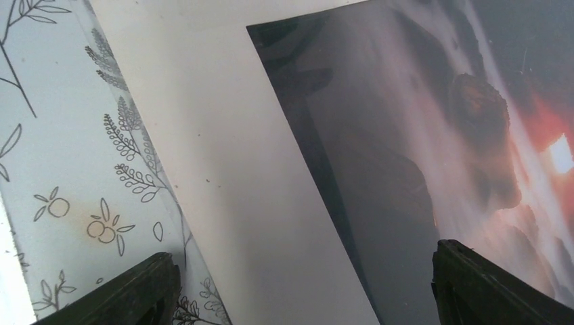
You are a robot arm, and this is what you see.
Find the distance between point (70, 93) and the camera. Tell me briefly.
The distance between the lens and point (70, 93) is 0.096 m.
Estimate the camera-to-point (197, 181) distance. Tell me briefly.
Point (197, 181) has a depth from the camera of 0.106 m.
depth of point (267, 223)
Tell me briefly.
From where the picture was taken, point (267, 223) is about 0.112 m away.
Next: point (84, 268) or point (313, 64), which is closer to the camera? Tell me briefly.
Of point (84, 268) and point (313, 64), nearest the camera position is point (84, 268).
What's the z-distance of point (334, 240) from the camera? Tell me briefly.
Point (334, 240) lies at roughly 0.121 m from the camera.
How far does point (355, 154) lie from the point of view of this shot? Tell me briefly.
Relative to the camera, point (355, 154) sits at a depth of 0.127 m.
